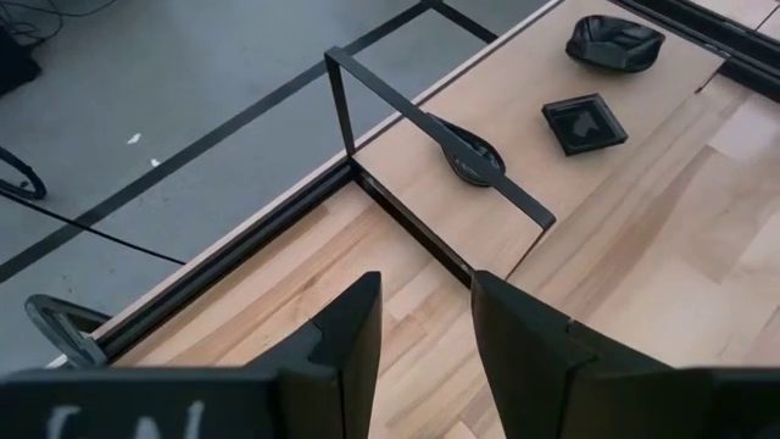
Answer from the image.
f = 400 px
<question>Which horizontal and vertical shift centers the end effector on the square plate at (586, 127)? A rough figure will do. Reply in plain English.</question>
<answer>The move is 7 inches right and 0 inches up.</answer>
